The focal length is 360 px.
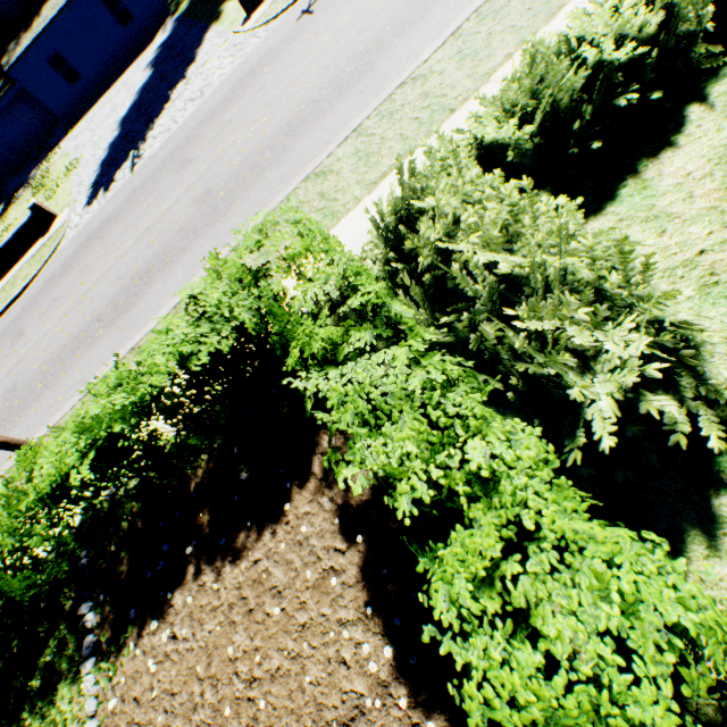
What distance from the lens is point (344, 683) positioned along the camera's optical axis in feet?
12.0

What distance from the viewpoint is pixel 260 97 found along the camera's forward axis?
10836 mm

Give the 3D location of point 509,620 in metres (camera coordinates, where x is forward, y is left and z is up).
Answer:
(1.98, -0.79, -1.40)

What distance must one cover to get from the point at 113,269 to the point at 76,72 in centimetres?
2368

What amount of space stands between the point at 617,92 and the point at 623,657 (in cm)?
586

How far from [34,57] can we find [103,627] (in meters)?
32.6

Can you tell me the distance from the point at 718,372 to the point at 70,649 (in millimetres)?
8738

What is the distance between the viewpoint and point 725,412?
3.14 meters

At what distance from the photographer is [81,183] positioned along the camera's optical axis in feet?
54.7

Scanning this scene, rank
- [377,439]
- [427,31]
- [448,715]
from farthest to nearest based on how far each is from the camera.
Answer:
[427,31] → [448,715] → [377,439]

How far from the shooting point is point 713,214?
3.81 meters

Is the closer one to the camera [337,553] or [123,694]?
[337,553]

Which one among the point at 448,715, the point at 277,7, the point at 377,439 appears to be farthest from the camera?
the point at 277,7

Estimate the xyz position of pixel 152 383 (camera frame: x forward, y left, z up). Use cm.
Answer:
(417, 242, -23)

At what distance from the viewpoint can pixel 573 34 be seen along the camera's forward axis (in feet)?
14.8

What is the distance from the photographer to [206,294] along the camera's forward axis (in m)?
4.35

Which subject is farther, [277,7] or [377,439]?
[277,7]

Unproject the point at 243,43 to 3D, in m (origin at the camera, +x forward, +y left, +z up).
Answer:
(13.62, 4.49, 11.99)

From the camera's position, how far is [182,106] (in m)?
14.0

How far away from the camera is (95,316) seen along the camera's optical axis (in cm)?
1000

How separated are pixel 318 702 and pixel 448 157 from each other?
6337mm

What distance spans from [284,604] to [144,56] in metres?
30.4

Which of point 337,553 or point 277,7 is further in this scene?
point 277,7
